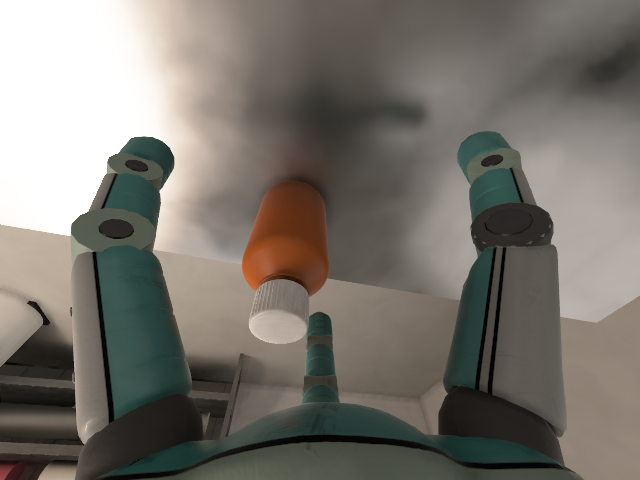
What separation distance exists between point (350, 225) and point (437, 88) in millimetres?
96

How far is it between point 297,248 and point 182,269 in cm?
157.5

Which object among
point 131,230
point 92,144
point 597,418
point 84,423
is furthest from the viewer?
point 597,418

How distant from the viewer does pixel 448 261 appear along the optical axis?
20.8 centimetres

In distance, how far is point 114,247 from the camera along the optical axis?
61mm

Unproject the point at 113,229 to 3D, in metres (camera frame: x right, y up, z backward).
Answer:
(-0.054, 0.003, -0.065)

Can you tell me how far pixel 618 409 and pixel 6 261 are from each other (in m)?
3.352

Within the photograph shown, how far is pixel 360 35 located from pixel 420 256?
0.507ft

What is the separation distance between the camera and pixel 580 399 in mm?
1384

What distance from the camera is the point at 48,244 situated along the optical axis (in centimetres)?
132.4

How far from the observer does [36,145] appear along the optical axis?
5.69 inches

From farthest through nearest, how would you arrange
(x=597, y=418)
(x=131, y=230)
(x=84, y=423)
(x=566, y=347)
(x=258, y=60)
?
(x=566, y=347), (x=597, y=418), (x=258, y=60), (x=131, y=230), (x=84, y=423)

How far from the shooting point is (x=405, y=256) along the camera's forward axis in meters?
0.203

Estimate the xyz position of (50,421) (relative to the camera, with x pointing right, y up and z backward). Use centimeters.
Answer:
(-175.5, -118.2, -160.4)

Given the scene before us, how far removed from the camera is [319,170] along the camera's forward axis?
15.7cm

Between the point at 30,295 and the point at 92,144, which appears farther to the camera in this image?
the point at 30,295

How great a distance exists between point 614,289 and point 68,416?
2.662 m

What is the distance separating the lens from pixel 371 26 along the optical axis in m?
0.115

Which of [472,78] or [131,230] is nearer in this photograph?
[131,230]

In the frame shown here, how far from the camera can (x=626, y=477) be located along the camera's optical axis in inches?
46.07

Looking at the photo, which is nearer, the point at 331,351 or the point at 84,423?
the point at 84,423

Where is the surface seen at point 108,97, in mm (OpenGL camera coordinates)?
(-112, 75, -131)

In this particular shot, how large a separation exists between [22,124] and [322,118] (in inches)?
6.60
